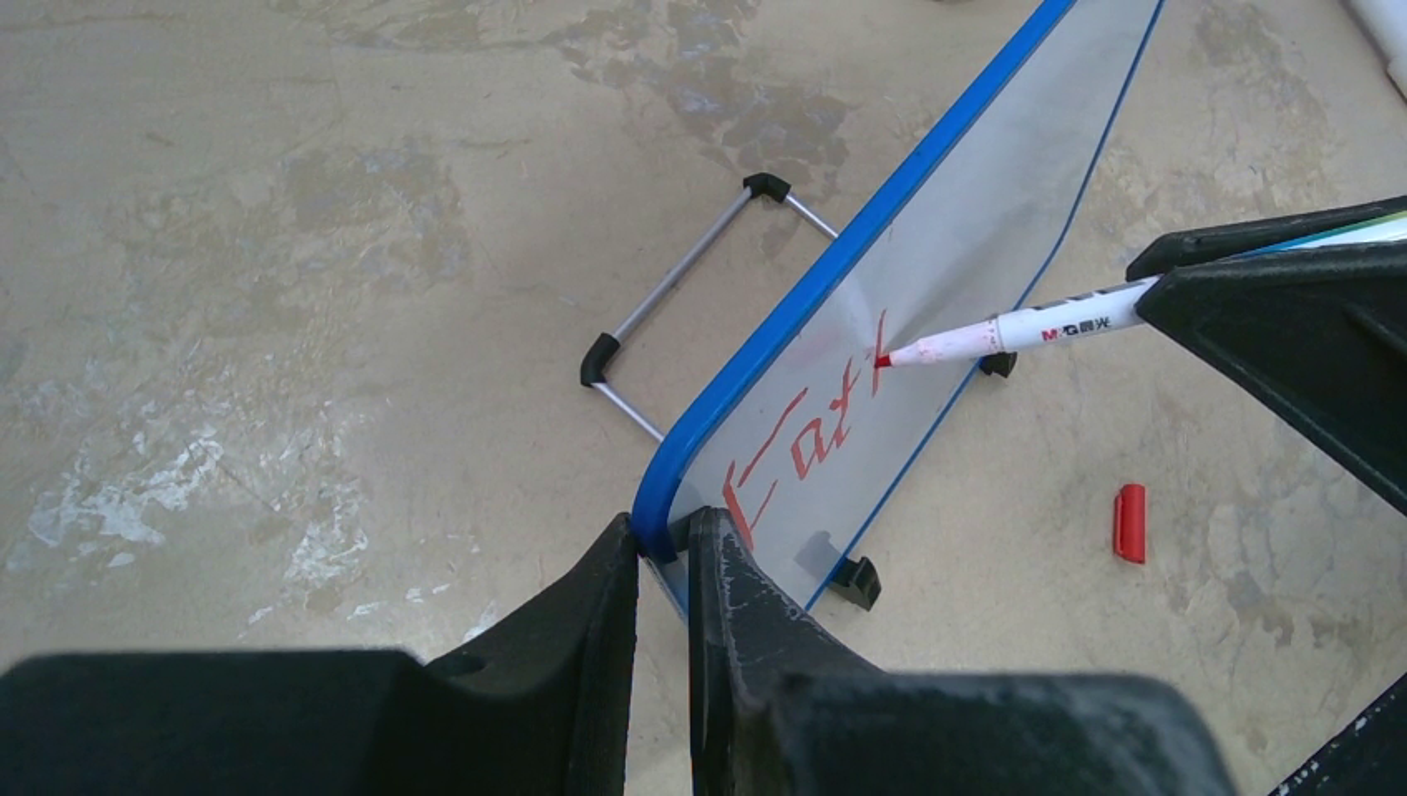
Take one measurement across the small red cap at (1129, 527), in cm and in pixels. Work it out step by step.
True size ~ 4.0 cm
Endpoints: (1129, 485), (1129, 559)
Size in the image = 559 - 485 = 74 px
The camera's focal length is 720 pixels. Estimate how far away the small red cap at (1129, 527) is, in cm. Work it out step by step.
Depth = focal length * true size / size in the image = 720 * 4.0 / 74 = 38.9 cm
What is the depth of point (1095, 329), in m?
0.166
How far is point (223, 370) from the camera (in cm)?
29.3
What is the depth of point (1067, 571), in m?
0.366
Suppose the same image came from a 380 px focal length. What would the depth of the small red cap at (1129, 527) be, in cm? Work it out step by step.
Depth = focal length * true size / size in the image = 380 * 4.0 / 74 = 20.5 cm
